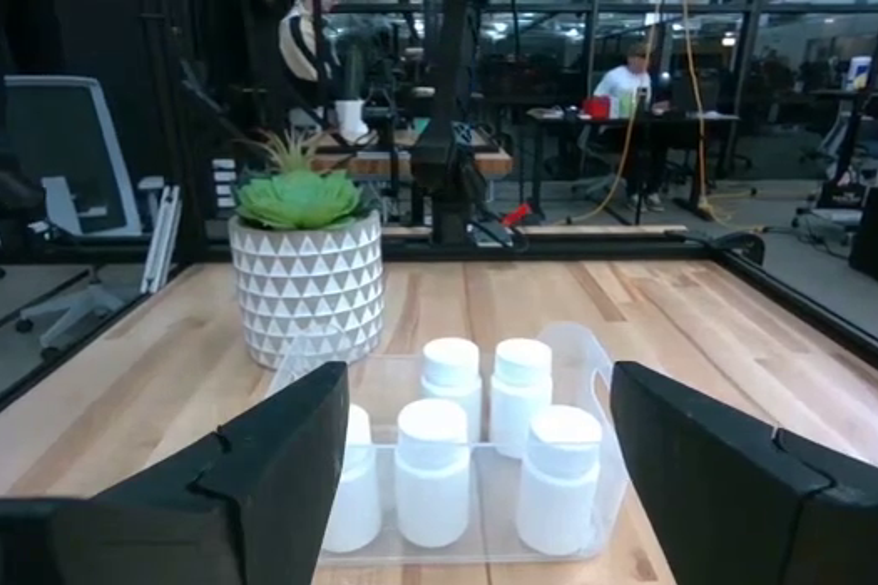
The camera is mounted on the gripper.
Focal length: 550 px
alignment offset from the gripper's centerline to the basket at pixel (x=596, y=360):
right by 7.9 cm and down by 9.0 cm
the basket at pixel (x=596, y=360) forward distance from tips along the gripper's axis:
19.3 cm
